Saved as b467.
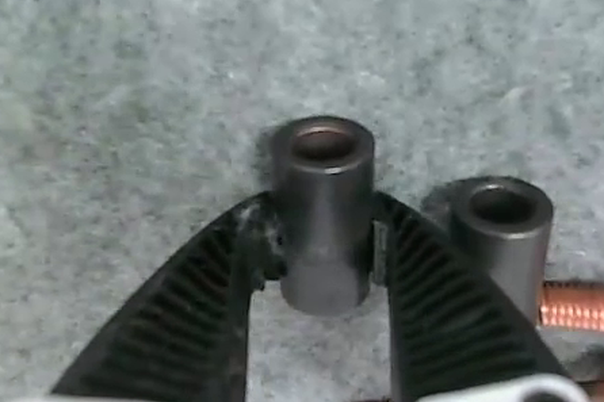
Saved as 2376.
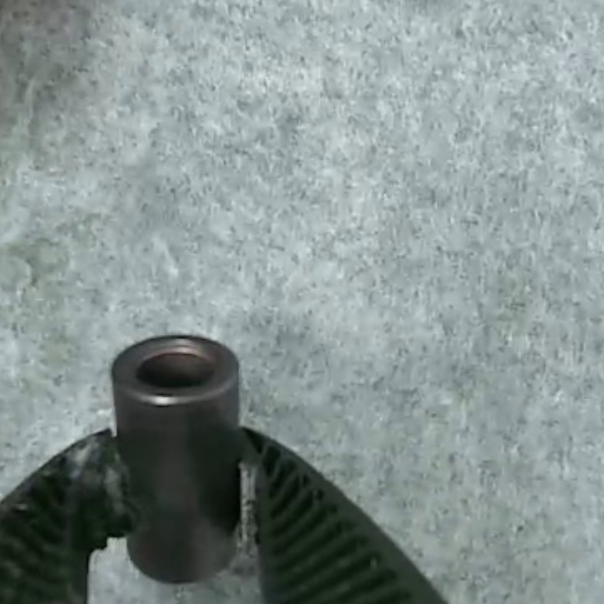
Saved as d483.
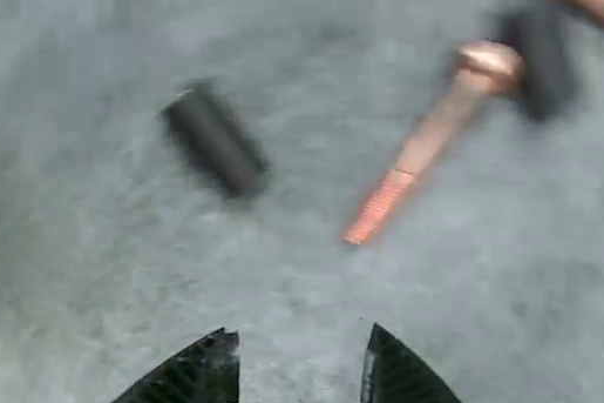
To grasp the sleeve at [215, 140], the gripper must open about 21 mm.
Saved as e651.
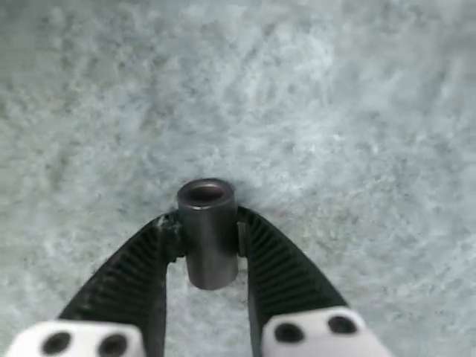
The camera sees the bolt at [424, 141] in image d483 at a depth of 173 mm.
